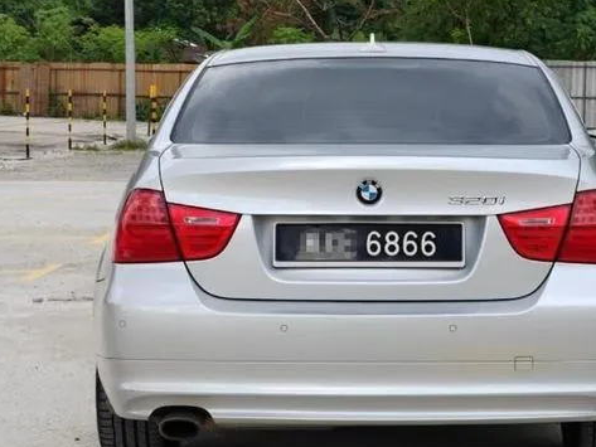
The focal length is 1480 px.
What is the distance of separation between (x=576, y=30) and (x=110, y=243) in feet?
144

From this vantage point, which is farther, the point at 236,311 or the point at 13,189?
the point at 13,189

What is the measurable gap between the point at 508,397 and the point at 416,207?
64 cm

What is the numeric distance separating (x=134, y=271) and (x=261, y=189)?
1.60ft

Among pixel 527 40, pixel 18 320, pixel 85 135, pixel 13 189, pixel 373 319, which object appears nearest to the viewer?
pixel 373 319

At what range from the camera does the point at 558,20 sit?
47.7 meters

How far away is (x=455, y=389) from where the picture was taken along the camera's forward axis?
14.7ft

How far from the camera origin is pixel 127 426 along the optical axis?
516 centimetres

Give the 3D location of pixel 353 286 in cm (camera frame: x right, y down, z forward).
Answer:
(17, 19, 451)

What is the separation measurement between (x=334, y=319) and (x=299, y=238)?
29 centimetres

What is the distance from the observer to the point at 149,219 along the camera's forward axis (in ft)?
15.3

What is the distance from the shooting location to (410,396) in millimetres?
4449

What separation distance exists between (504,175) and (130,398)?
4.42 feet

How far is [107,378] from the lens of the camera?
469cm

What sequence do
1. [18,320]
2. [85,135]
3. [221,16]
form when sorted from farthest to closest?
[221,16] → [85,135] → [18,320]

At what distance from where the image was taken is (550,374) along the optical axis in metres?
4.48

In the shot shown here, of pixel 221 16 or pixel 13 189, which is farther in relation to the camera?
pixel 221 16

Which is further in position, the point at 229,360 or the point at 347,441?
the point at 347,441

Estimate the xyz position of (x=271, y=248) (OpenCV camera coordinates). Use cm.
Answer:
(-8, 8, 457)

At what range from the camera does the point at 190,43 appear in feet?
192

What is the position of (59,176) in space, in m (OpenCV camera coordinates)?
(-3.33, -0.65, 20.90)

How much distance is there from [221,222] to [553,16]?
146 feet

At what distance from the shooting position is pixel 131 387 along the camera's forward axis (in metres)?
4.59
